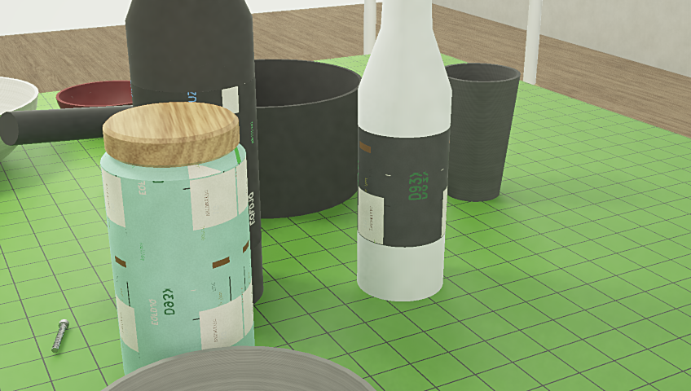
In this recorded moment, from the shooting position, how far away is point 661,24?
398.5cm

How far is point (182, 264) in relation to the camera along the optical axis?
0.432 meters

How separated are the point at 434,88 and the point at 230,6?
13.3 cm

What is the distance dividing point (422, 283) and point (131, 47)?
23.9cm

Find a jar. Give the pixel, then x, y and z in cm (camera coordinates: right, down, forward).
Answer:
(178, 230), at (-8.3, 1.7, 42.4)

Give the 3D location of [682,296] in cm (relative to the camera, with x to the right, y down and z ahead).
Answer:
(22.8, 6.8, 58.0)

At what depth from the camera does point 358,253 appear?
58.5 cm

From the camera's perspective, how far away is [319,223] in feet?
2.276

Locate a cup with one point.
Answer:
(479, 128)

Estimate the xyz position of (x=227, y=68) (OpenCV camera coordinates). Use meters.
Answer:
(-0.069, -0.074, 0.500)

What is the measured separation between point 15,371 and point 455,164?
389 millimetres

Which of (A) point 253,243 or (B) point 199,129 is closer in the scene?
(B) point 199,129

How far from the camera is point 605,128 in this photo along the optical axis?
0.934m

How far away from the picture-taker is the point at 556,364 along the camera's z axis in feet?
1.650

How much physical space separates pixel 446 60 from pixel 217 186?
0.858m

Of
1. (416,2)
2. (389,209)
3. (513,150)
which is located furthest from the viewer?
(513,150)

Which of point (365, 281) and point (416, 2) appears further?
point (365, 281)

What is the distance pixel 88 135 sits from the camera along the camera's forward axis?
0.591 metres

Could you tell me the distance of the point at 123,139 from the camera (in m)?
0.415
